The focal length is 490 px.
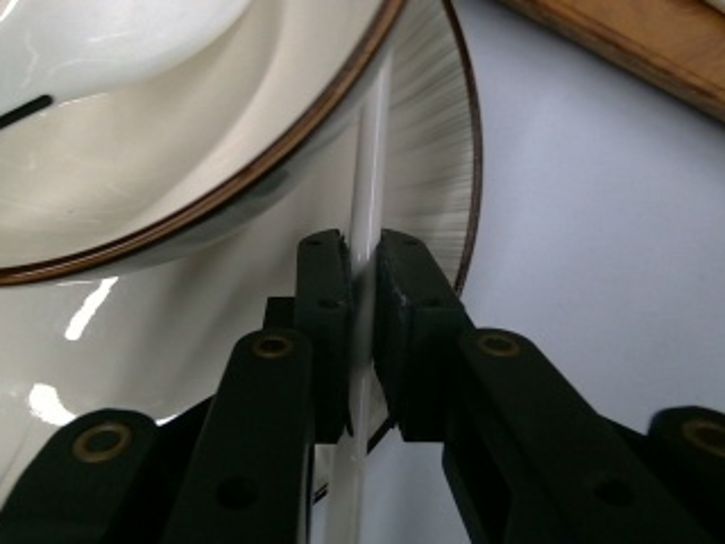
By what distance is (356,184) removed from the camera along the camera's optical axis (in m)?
0.107

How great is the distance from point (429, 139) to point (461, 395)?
6.0 cm

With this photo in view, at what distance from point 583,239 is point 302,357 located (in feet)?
0.311

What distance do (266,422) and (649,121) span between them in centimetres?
13.0

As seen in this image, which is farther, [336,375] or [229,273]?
[229,273]

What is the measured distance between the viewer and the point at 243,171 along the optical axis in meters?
0.059

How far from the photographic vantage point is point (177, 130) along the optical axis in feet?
0.410

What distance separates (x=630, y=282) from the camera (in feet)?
0.443

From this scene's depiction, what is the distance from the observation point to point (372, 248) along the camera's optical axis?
10.3 centimetres

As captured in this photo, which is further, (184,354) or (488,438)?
(184,354)

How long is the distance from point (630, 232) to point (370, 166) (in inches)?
3.00

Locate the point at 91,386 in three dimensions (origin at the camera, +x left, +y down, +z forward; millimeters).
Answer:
(71, 30, 123)

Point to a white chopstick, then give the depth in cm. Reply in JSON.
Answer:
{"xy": [368, 171], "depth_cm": 10.6}

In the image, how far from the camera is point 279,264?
12.5cm

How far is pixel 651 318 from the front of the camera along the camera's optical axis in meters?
0.135

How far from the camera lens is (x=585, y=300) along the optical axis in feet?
0.442

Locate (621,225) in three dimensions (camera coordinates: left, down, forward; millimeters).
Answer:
(-68, -12, 135)
